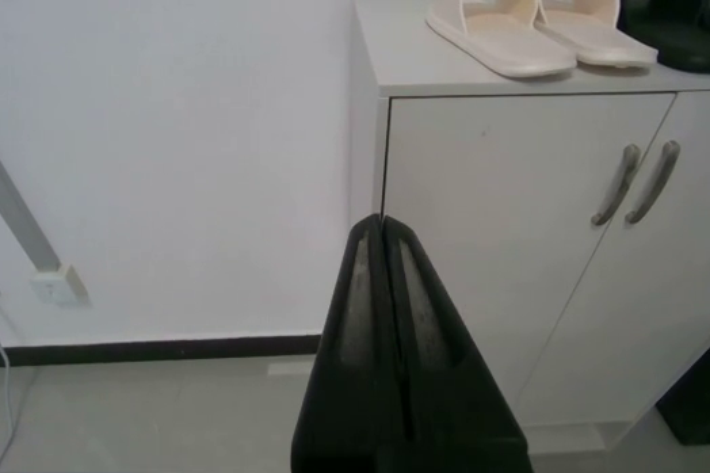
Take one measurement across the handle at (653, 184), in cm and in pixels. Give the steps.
Real span ≈ 9.6 cm
Opposite edges: (633, 224), (676, 143)
Span in pixels = √((676 - 633)² + (224 - 143)²) = 92 px
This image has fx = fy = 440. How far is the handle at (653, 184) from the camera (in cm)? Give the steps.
Distance = focal length · real span / span in pixels = 440 · 9.6 / 92 = 45.9 cm
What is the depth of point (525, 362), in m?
0.686
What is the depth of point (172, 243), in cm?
84.7
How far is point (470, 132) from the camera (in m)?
0.402
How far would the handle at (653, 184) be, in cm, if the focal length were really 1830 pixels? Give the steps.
Distance = focal length · real span / span in pixels = 1830 · 9.6 / 92 = 191.0 cm
